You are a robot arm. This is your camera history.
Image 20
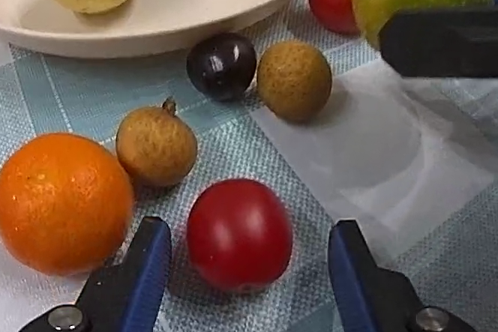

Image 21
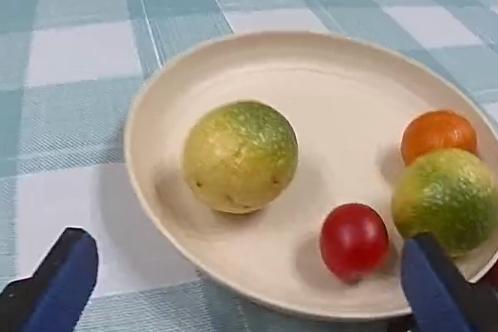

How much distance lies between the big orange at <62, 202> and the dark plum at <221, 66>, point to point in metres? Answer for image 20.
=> 0.087
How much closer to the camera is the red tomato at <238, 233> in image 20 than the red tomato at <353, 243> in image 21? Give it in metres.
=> 0.074
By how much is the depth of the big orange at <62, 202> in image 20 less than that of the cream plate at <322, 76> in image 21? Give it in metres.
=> 0.213
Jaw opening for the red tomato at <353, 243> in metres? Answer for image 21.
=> 0.033
